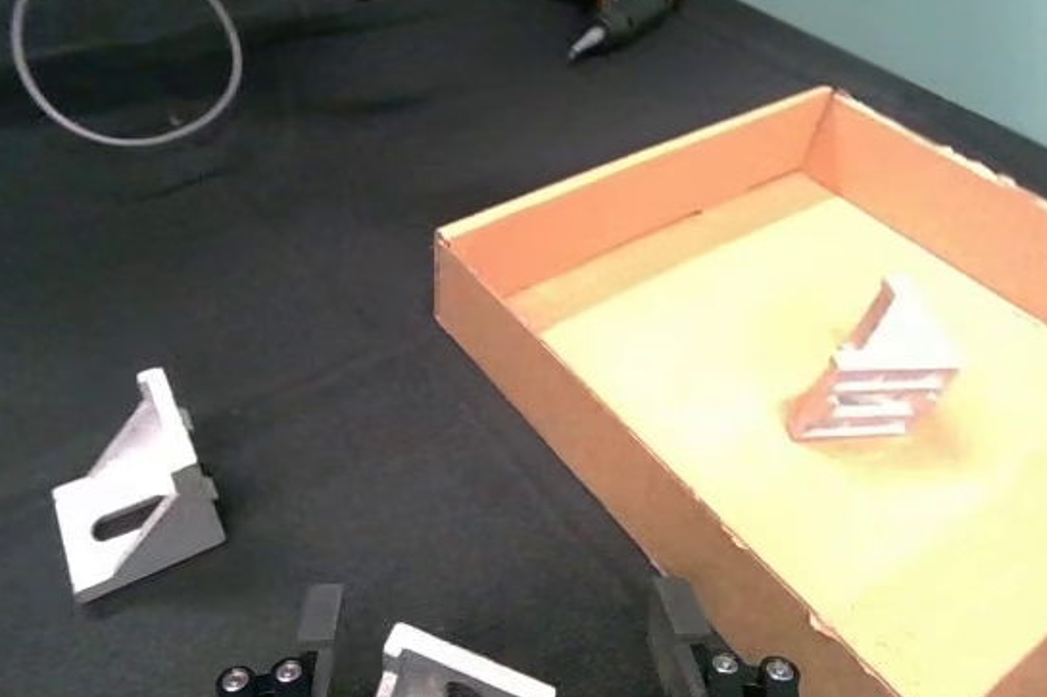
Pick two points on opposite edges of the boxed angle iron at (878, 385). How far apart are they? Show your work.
Physical size ≈ 4.7 cm
Endpoints: (841, 439), (931, 312)
Apparent size = √((931 − 841)² + (439 − 312)²) = 156 px
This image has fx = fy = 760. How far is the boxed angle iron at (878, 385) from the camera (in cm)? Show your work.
Depth = focal length × physical size / apparent size = 760 × 4.7 / 156 = 22.9 cm
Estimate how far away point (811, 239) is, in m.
0.315
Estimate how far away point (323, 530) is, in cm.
21.5
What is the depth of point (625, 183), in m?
0.284
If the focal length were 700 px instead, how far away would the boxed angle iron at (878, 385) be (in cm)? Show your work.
Depth = focal length × physical size / apparent size = 700 × 4.7 / 156 = 21.1 cm
